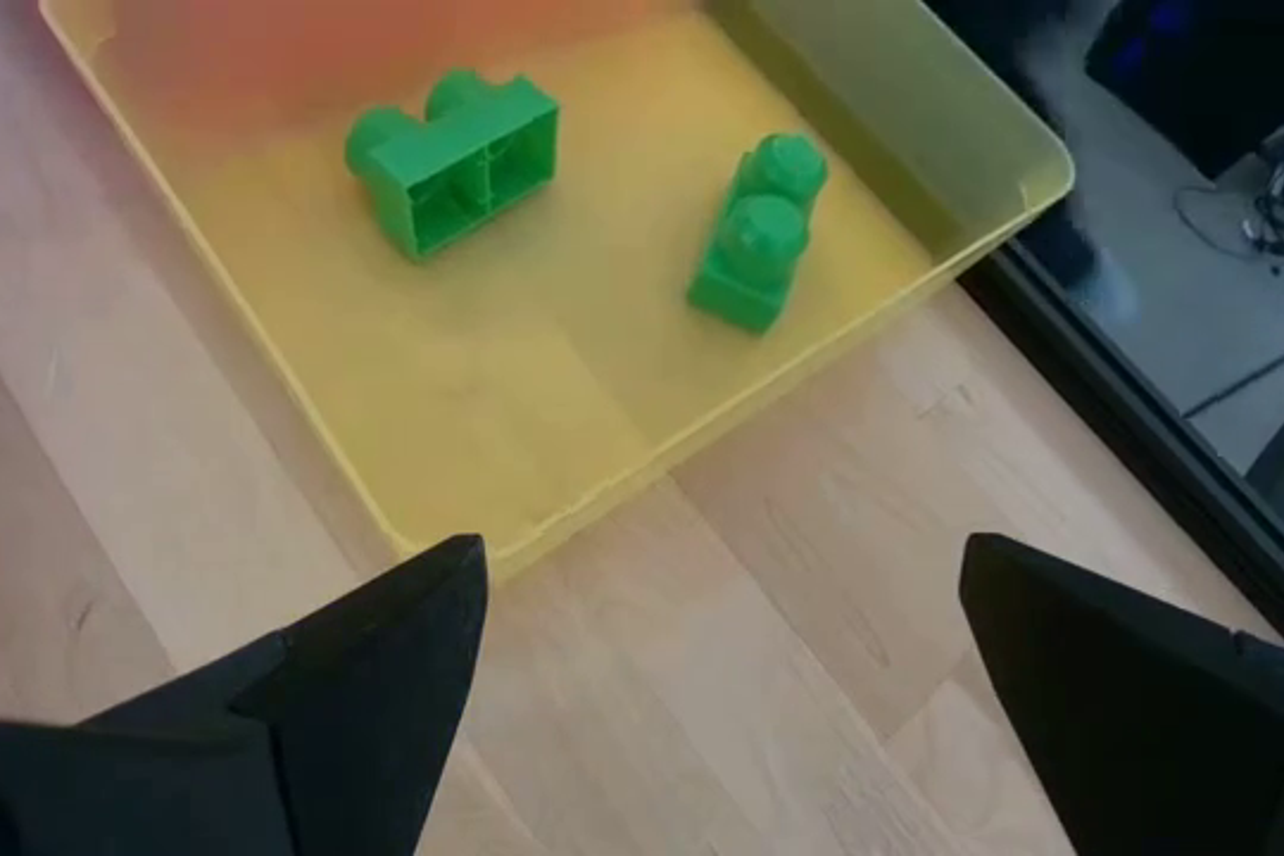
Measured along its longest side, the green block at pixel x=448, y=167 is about 7 centimeters.
